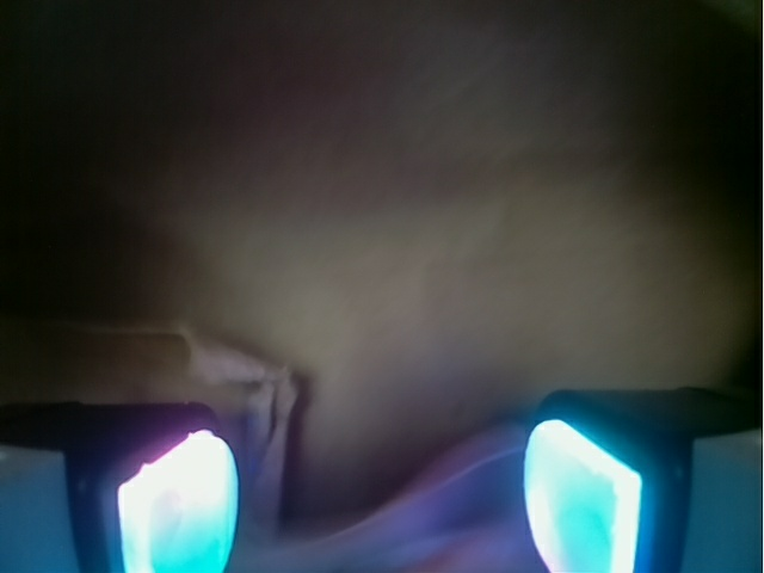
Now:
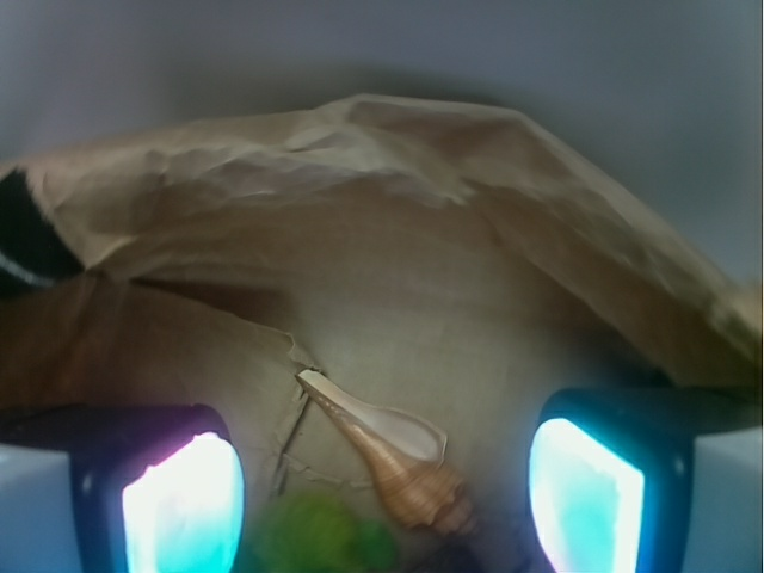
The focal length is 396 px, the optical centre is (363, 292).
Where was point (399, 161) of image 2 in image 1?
moved
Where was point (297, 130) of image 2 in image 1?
moved
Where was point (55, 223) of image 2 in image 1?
out of view
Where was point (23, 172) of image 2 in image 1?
out of view
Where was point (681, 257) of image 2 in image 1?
moved
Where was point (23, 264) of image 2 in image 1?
out of view
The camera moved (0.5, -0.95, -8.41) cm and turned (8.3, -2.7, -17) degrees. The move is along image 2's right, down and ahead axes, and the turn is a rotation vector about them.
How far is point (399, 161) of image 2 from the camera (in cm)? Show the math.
Match in image 1: it moved, so can't triangulate
Depth by eye ~ 8.8 cm
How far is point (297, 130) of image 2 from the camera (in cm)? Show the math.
Match in image 1: it moved, so can't triangulate
Depth by eye ~ 7.9 cm
